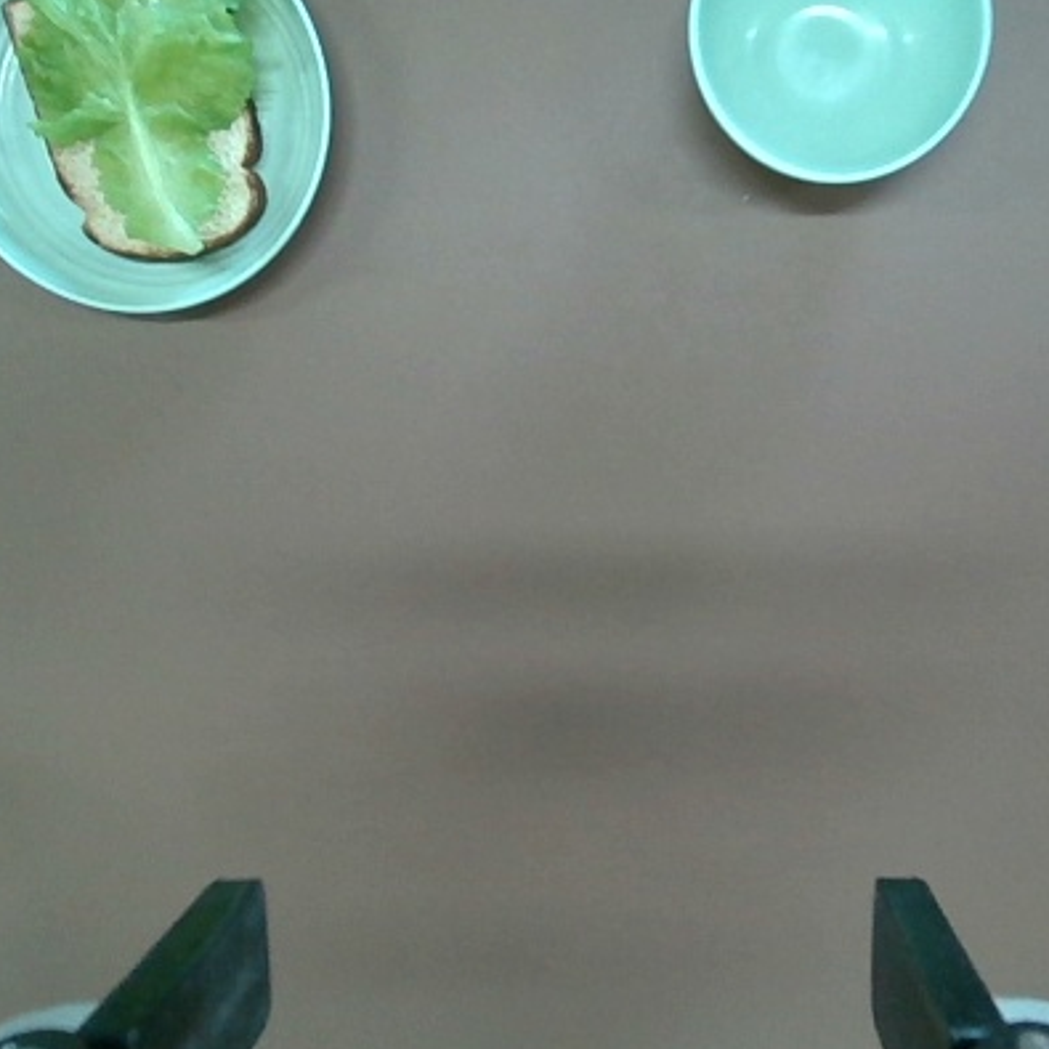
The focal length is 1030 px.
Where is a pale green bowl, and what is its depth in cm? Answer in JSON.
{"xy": [837, 9], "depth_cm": 49.5}
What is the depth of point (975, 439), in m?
0.54
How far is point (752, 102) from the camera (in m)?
0.50
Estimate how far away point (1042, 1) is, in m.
0.50
